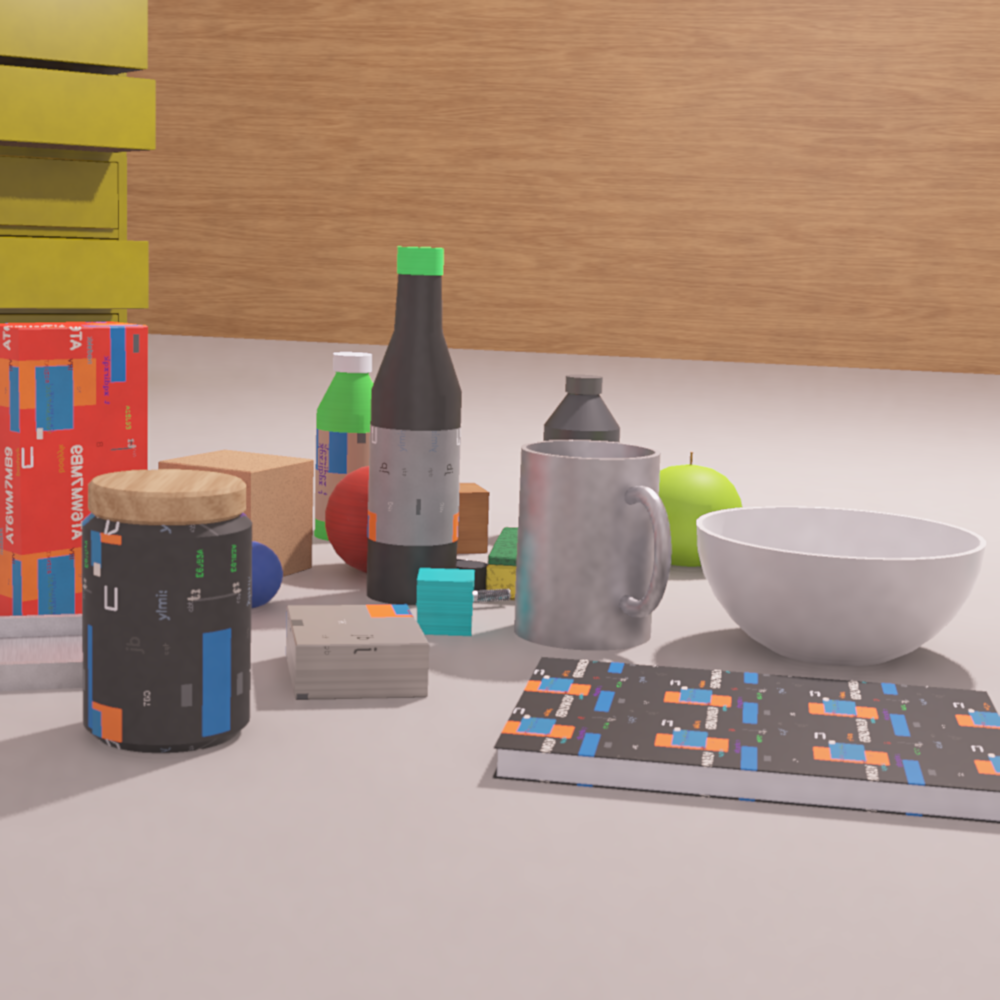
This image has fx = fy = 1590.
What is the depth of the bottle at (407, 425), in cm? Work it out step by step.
True span: about 5.8 cm
Opposite edges: (370, 425), (460, 427)
Span in the image = sqrt((460 - 370)^2 + (427 - 425)^2) = 90 px
Distance from the camera = focal length * true span / span in the image = 1590 * 5.8 / 90 = 102.5 cm
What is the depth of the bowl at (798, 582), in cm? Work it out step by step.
True span: about 14.9 cm
Opposite edges: (705, 575), (968, 597)
Span in the image = sqrt((968 - 705)^2 + (597 - 575)^2) = 264 px
Distance from the camera = focal length * true span / span in the image = 1590 * 14.9 / 264 = 89.7 cm
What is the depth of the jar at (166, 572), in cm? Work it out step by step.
True span: about 13.3 cm
Opposite edges: (166, 470), (166, 752)
Span in the image = 752 - 470 = 282 px
Distance from the camera = focal length * true span / span in the image = 1590 * 13.3 / 282 = 75.0 cm
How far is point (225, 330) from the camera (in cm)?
346.2
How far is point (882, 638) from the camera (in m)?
0.895
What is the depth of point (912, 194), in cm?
318.2
